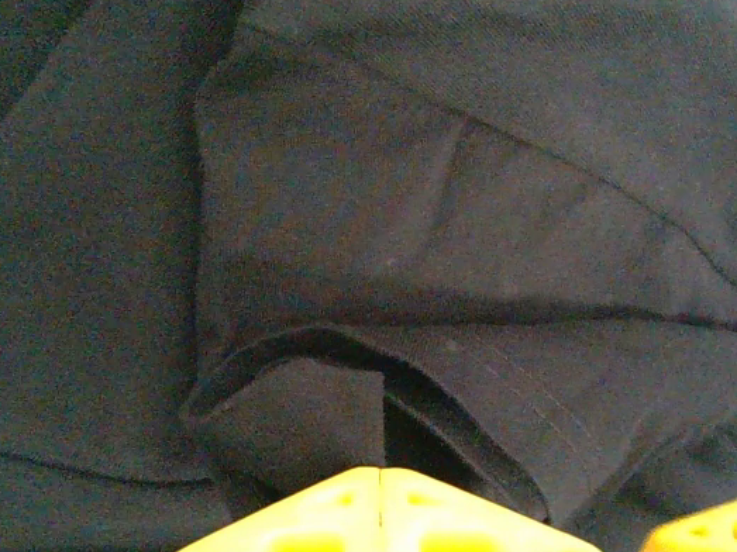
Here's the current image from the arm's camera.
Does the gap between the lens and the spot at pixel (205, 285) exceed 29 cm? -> no
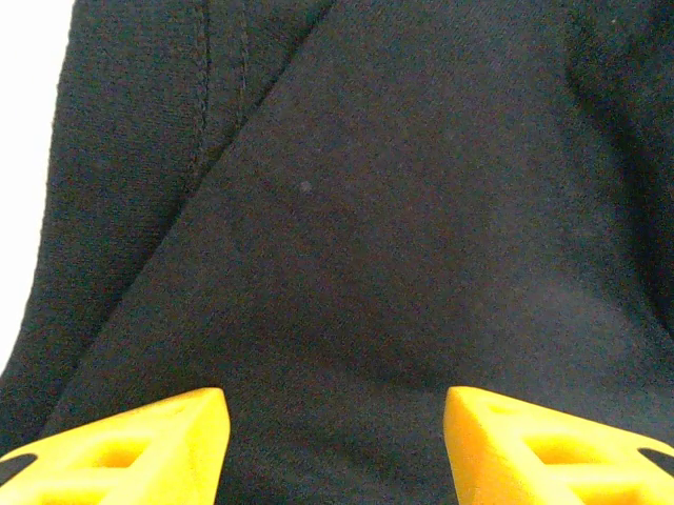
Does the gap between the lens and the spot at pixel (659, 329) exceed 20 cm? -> no
